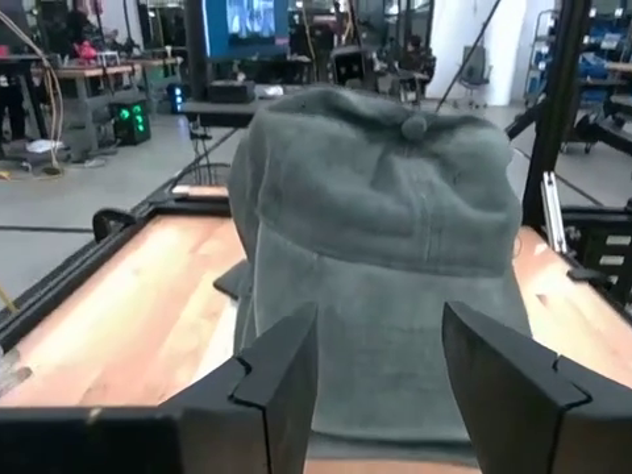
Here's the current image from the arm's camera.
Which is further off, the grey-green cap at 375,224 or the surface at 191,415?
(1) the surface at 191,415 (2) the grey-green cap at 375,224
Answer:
(2) the grey-green cap at 375,224
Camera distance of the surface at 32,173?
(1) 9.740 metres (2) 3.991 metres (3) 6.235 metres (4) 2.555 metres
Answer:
(2) 3.991 metres
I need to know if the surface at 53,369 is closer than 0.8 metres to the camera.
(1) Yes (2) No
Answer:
(1) Yes
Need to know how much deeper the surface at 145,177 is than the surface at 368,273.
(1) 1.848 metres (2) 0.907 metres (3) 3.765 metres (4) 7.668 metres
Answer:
(3) 3.765 metres
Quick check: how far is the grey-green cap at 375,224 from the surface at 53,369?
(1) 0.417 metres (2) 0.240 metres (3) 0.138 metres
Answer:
(1) 0.417 metres
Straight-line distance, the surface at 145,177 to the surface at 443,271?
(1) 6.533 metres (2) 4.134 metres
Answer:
(2) 4.134 metres
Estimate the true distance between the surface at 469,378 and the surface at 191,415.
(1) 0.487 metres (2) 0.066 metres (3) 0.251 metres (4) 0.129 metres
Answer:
(2) 0.066 metres
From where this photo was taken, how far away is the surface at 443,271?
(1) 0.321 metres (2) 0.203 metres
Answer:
(2) 0.203 metres
